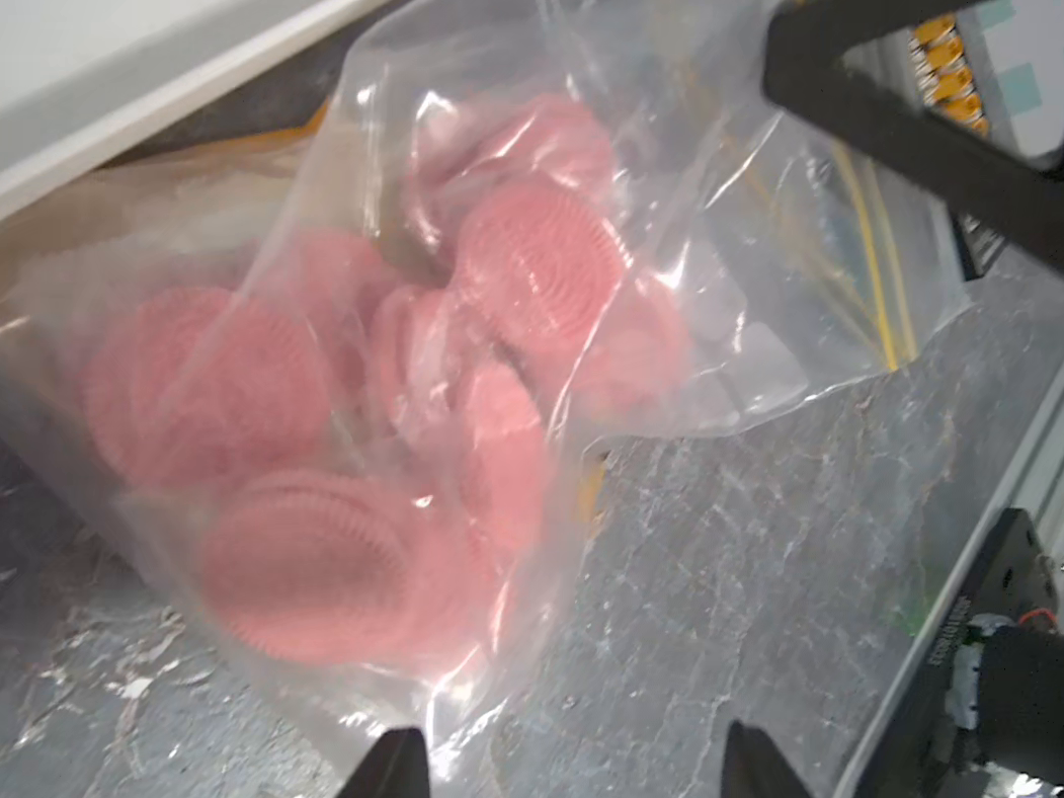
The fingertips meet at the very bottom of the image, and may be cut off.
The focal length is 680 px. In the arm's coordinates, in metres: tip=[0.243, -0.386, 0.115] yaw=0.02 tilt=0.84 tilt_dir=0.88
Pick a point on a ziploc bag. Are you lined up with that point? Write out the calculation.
Ziploc bag: pixel (569, 253)
Where the gripper would land, going straight down: (385, 666)
Offset right in the picture ~ 0.035 m
Offset up in the picture ~ 0.089 m
Picture right, in the arm's axes = (cos(yaw), sin(yaw)) = (cos(0.02), sin(0.02)) = (1.000, 0.020)
Picture up, in the arm's axes = (-sin(yaw), cos(yaw)) = (-0.020, 1.000)
Move = offset right * picture right + offset up * picture up = 0.035 * (1.000, 0.020) + 0.089 * (-0.020, 1.000) = (0.033, 0.090) m
Target = tip + move = (0.243, -0.386) + (0.033, 0.090) = (0.276, -0.296) m
Length of the move = sqrt(0.033**2 + 0.090**2) = 0.096 m
Lined up (within 0.02 m)? 0.096 >= 0.02, so no
